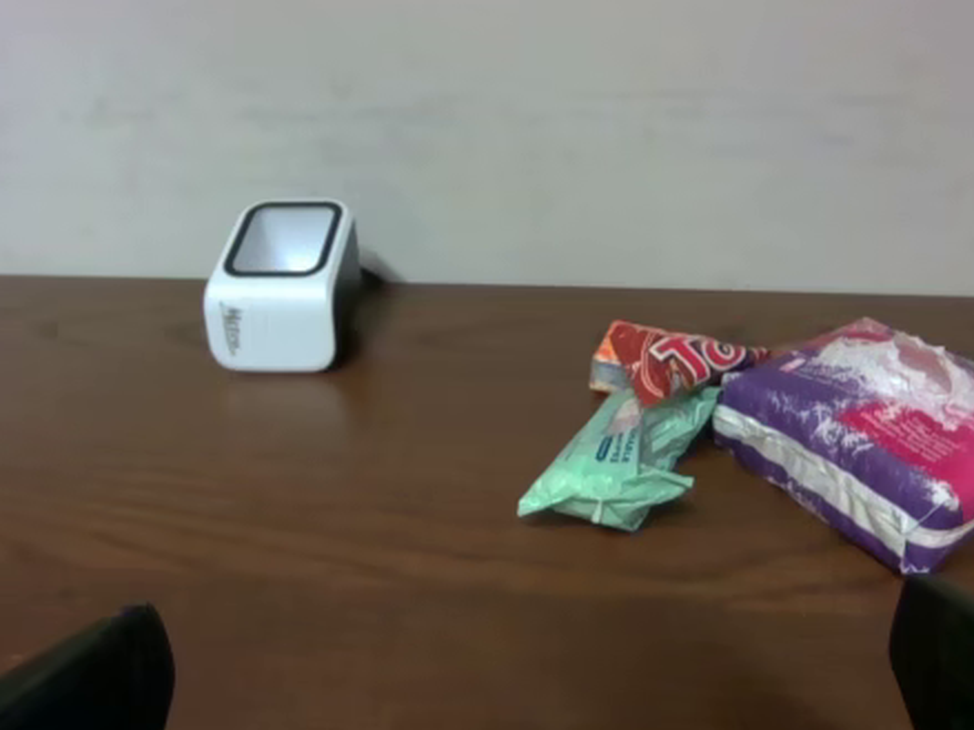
- lateral move to align with the green packet at pixel (611, 480): Right: 4.5 cm
- the white barcode scanner at pixel (285, 282) left-right relation to gripper: Left
- the purple packet at pixel (910, 442) horizontal side vs hand: Right
- fingertip approach offset of the white barcode scanner at pixel (285, 282): 39.3 cm
- remaining end effector advance to the purple packet at pixel (910, 442): 21.3 cm
